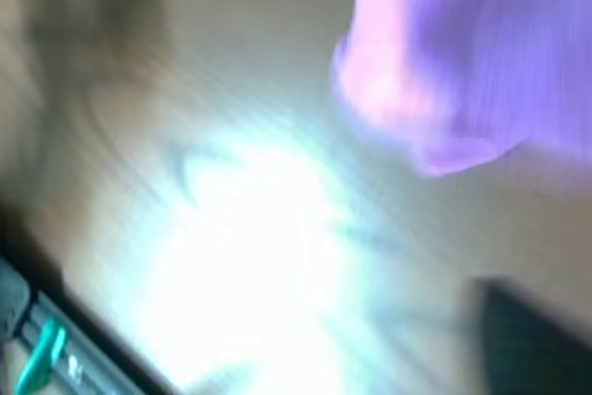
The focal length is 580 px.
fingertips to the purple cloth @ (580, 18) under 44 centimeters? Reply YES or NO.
YES

